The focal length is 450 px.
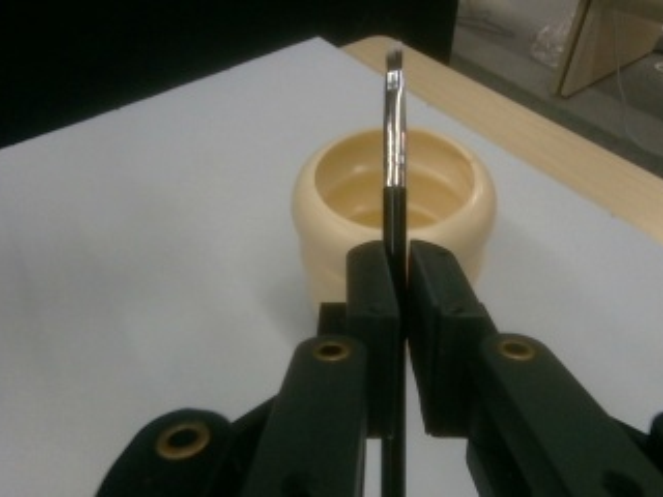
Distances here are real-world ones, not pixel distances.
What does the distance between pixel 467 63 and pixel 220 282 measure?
1.862m

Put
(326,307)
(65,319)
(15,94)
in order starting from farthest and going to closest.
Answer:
1. (15,94)
2. (65,319)
3. (326,307)

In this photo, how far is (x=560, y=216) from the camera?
0.332m

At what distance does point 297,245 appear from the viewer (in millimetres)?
328

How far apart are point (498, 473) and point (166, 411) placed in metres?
0.228

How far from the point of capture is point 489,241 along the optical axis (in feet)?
1.046

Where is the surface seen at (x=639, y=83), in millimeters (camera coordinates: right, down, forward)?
(1196, -641, 1682)

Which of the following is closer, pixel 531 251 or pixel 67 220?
pixel 531 251

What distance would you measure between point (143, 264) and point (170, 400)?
0.111 metres

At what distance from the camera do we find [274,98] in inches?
18.37

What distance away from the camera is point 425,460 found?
22.4 cm

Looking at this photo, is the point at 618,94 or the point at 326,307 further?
the point at 618,94

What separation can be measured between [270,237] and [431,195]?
12.8cm

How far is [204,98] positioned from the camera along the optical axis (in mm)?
475

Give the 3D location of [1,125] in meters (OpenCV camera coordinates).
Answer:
(-0.379, -0.142, 0.532)

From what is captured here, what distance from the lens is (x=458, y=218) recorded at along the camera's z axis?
0.657 ft

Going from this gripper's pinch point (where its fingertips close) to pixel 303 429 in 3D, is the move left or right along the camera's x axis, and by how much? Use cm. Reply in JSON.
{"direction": "left", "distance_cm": 1.8}

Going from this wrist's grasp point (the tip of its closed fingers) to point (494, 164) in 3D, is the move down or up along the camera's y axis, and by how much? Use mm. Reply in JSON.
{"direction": "up", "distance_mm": 80}

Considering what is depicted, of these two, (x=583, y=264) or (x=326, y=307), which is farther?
(x=583, y=264)

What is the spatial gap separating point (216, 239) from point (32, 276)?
129 mm

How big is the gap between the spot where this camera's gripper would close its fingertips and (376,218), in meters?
0.170

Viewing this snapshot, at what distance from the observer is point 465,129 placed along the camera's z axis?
1.364 feet

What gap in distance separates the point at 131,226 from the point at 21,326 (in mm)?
99

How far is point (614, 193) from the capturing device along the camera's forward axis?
374 millimetres

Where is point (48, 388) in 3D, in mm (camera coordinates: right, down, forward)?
(-164, 81, 267)

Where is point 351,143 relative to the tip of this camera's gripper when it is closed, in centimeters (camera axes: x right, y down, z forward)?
(-0.3, -6.6, 13.7)

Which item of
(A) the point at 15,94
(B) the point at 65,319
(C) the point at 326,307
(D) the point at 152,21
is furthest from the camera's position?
(D) the point at 152,21
